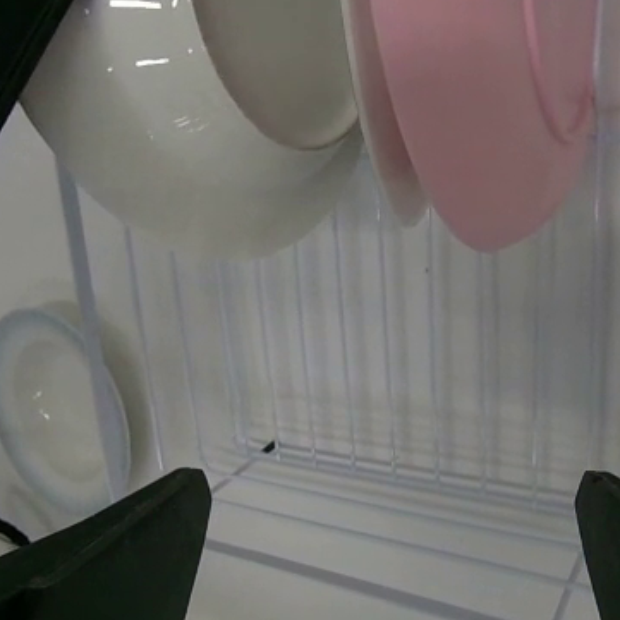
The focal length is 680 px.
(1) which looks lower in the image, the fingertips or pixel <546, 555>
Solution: pixel <546, 555>
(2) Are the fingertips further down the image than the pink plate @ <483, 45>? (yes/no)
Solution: yes
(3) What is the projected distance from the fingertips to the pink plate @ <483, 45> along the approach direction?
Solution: 96 mm
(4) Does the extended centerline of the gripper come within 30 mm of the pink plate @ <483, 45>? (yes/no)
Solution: no
